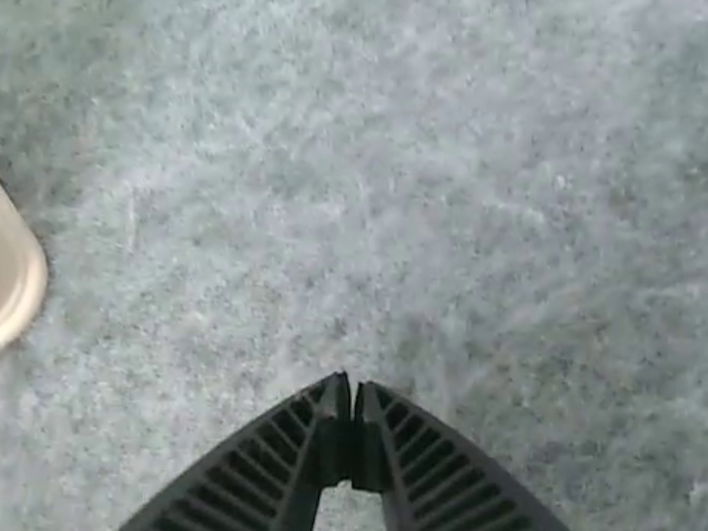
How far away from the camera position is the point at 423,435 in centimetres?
11.2

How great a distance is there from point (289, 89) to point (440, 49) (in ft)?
0.134

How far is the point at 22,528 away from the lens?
0.164 metres

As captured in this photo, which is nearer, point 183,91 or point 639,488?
point 639,488

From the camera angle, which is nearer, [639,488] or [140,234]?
[639,488]

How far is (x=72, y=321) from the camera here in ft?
0.589

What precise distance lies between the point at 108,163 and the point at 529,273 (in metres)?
0.116

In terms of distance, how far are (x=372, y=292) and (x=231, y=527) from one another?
0.078 metres

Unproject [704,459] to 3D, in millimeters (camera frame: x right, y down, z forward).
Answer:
(68, 38, 131)

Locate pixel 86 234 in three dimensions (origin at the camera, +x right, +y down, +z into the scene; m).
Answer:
(-0.070, -0.008, 0.187)

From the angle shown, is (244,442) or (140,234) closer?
(244,442)

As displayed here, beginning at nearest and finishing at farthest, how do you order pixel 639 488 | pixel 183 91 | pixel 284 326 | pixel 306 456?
pixel 306 456 → pixel 639 488 → pixel 284 326 → pixel 183 91

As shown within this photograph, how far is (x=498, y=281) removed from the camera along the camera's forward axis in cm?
15.4

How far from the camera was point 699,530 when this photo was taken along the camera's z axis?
0.127m

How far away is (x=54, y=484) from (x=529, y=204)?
12.8 cm

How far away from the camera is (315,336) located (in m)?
0.161

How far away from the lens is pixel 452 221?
162mm

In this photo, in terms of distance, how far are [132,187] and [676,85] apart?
5.44 inches

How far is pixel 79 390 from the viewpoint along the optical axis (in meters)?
0.173

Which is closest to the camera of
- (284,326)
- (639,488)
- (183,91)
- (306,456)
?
(306,456)

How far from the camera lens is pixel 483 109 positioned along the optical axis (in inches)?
6.69

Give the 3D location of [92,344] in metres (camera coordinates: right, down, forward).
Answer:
(-0.064, 0.020, 0.176)

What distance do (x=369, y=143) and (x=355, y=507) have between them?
8.7 centimetres
